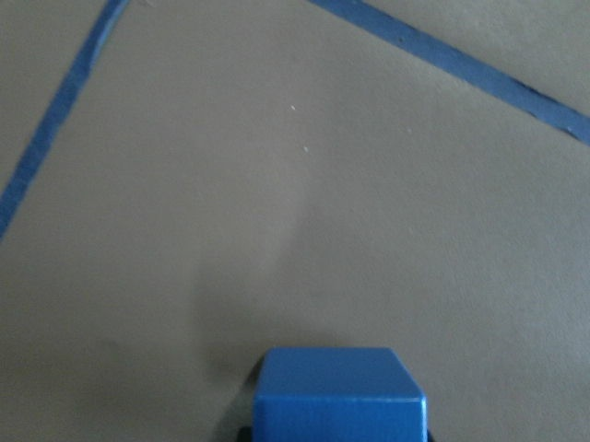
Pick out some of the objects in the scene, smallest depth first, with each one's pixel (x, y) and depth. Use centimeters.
- blue tape strip: [488, 78]; 17.5 cm
- blue tape strip: [61, 105]; 18.5 cm

